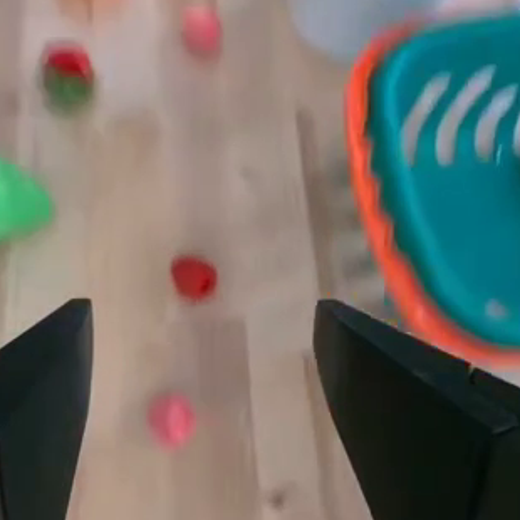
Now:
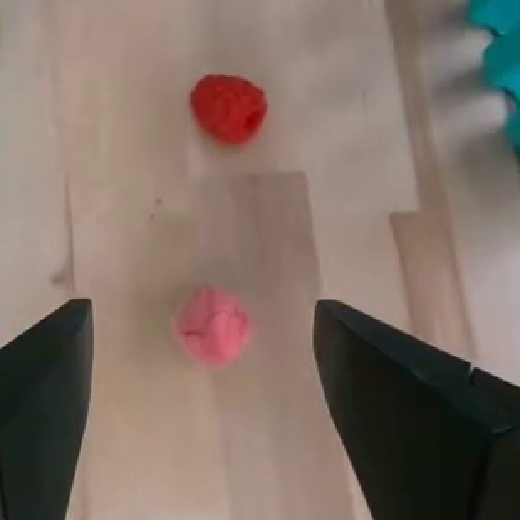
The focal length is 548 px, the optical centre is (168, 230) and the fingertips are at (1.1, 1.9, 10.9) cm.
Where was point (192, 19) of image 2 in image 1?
[175, 216]
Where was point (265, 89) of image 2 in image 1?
[217, 266]
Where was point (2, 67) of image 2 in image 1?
[57, 245]
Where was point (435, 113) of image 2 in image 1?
[342, 283]
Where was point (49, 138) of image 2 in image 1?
[79, 290]
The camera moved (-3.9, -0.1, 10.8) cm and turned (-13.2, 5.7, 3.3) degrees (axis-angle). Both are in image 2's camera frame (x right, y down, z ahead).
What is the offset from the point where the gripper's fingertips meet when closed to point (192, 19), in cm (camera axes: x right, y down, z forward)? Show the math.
Same point in image 1: (175, 216)
Lens distortion: small
Corrected for the turn = (175, 216) rotated by (13.2, -5.7, -3.3) degrees = (115, 87)
Disparity in x = 115 − 192 = -77 px
Pixels from centre = 115 − 168 = -53 px
Depth = (focal length × move right − pixels from centre × move ahead) ÷ disparity = (548 × (-3.9) − (-53) × 10.8) ÷ (-77) = (-2137.2 − (-572.4)) ÷ (-77) = -1564.8 ÷ (-77) = 20.3 cm
Right of the camera = (x − centre x) × depth ÷ focal length = (192 − 168) × 20.3 ÷ 548 = 0.9 cm
Down from the camera = (y − centre y) × depth ÷ focal length = (19 − 230) × 20.3 ÷ 548 = -7.8 cm
From the fingertips = (right, down, depth) − fingertips = (0.9, -7.8, 20.3) − (1.1, 1.9, 10.9) = (-0.2, -9.7, 9.4) cm
Between the fingers? no
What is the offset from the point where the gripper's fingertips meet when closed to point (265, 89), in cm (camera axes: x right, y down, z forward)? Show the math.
Same point in image 1: (217, 266)
Lens distortion: small
Corrected for the turn = (217, 266) rotated by (13.2, -5.7, -3.3) degrees = (161, 138)
Disparity in x = 161 − 265 = -104 px
Pixels from centre = 161 − 168 = -7 px
Depth = (focal length × move right − pixels from centre × move ahead) ÷ disparity = (548 × (-3.9) − (-7) × 10.8) ÷ (-104) = (-2137.2 − (-75.6)) ÷ (-104) = -2061.6 ÷ (-104) = 19.8 cm
Right of the camera = (x − centre x) × depth ÷ focal length = (265 − 168) × 19.8 ÷ 548 = 3.5 cm
Down from the camera = (y − centre y) × depth ÷ focal length = (89 − 230) × 19.8 ÷ 548 = -5.1 cm
From the fingertips = (right, down, depth) − fingertips = (3.5, -5.1, 19.8) − (1.1, 1.9, 10.9) = (2.4, -7.0, 8.9) cm
Between the fingers? no
